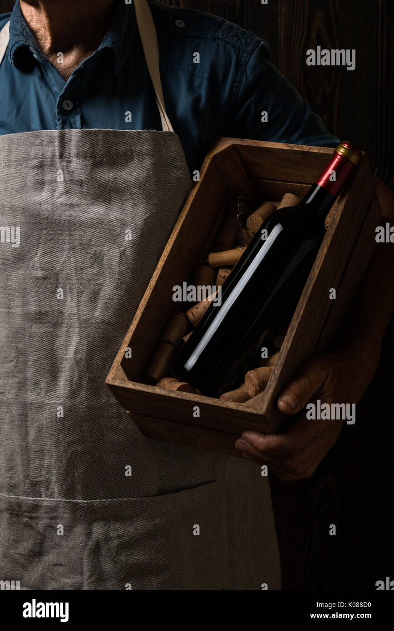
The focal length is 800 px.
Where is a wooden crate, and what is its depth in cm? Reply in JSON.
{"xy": [194, 247], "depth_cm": 91.0}
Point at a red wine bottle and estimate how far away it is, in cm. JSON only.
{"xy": [262, 285], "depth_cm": 81.2}
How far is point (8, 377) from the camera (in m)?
0.901
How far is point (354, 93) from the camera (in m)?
1.210
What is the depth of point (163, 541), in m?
0.906
